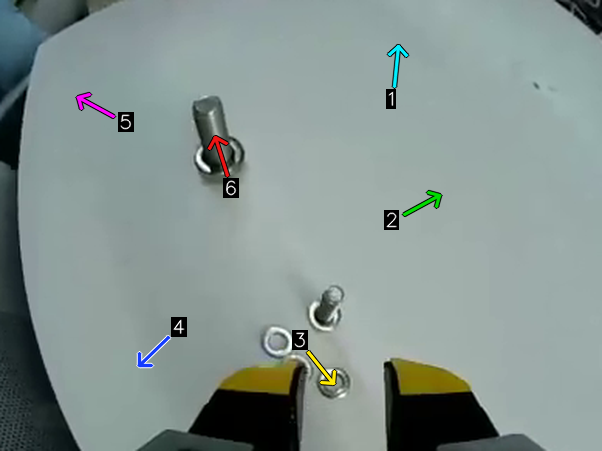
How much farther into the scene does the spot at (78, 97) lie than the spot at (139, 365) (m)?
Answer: That's about 0.103 m.
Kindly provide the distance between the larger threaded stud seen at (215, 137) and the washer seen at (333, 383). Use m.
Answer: Estimated: 0.169 m.
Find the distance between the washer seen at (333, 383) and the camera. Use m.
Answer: It's roughly 0.179 m from the lens.
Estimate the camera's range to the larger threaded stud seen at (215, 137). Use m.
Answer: The camera is 0.201 m from the larger threaded stud seen at (215, 137).
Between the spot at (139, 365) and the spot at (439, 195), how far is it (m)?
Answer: Around 0.248 m.
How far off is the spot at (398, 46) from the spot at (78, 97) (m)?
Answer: About 0.369 m, straight-line.
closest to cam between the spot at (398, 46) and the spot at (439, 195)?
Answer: That's the spot at (439, 195).
